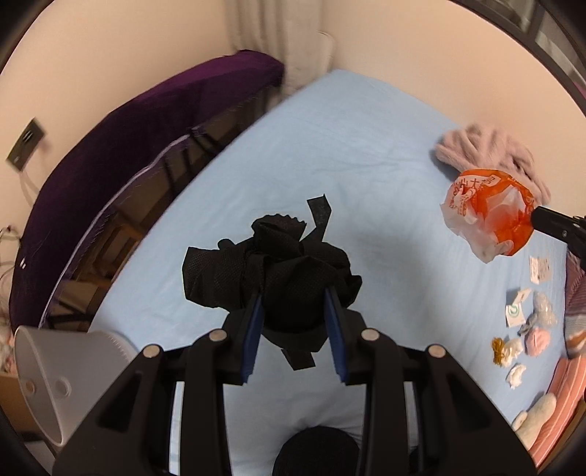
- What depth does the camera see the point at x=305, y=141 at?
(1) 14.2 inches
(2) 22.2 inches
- 2
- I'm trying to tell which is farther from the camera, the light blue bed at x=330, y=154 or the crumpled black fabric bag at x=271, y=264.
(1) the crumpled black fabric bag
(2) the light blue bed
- 2
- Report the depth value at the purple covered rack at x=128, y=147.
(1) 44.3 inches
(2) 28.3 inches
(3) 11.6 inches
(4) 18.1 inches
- 4
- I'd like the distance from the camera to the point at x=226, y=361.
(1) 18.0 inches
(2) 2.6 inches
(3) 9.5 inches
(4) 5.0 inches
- 2
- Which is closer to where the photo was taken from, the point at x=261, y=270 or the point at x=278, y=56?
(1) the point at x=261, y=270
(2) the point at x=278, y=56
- 1
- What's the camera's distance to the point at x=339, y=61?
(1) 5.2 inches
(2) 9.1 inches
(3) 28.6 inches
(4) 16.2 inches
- 3
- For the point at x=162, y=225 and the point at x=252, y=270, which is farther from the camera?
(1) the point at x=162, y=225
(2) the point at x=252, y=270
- 1
